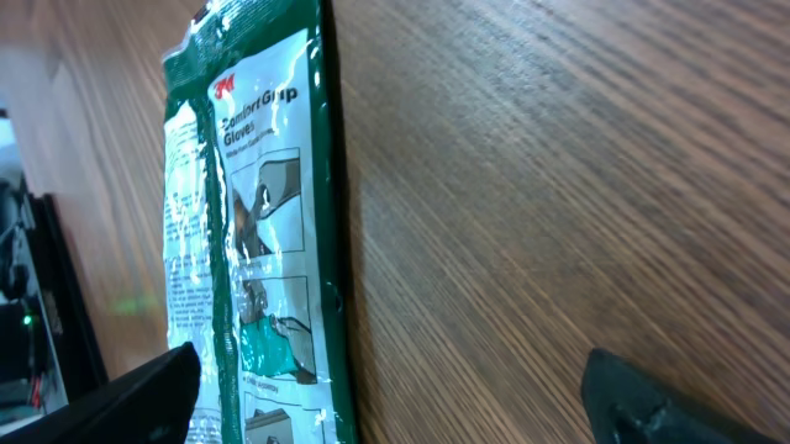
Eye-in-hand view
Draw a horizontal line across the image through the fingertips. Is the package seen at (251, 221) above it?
Yes.
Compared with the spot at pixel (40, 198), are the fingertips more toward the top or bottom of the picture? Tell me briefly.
The fingertips are closer to the bottom edge than the spot at pixel (40, 198).
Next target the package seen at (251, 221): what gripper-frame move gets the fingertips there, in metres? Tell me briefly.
Shift 0.06 m left, 0.00 m up and 0.08 m forward.
